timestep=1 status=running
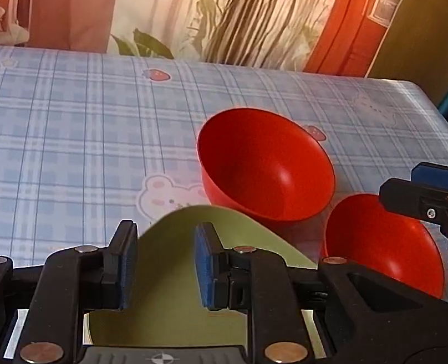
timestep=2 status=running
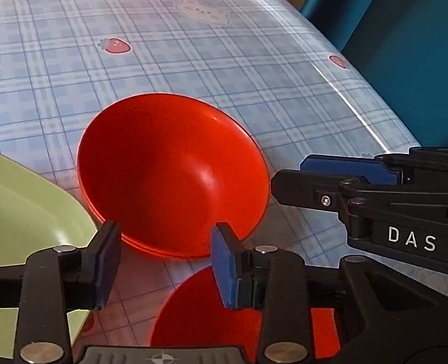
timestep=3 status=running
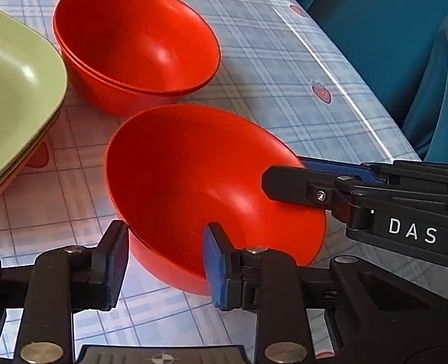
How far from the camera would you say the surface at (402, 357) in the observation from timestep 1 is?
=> around 6.1cm
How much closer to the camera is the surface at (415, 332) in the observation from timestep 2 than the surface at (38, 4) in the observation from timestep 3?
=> 22.0cm
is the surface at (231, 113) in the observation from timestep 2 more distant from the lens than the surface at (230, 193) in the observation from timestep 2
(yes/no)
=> yes
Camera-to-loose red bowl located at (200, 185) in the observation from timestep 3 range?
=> around 22.6cm
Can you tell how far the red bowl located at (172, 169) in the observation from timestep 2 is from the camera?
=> around 27.9cm
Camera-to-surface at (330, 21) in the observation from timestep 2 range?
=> around 64.8cm
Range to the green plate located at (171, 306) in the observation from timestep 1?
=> around 24.3cm
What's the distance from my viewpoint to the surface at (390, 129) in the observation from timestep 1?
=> around 47.5cm
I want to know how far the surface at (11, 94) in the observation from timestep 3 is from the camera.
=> around 21.3cm
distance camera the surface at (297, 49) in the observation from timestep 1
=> around 53.2cm
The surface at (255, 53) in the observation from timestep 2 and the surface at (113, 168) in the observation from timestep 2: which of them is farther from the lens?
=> the surface at (255, 53) in the observation from timestep 2
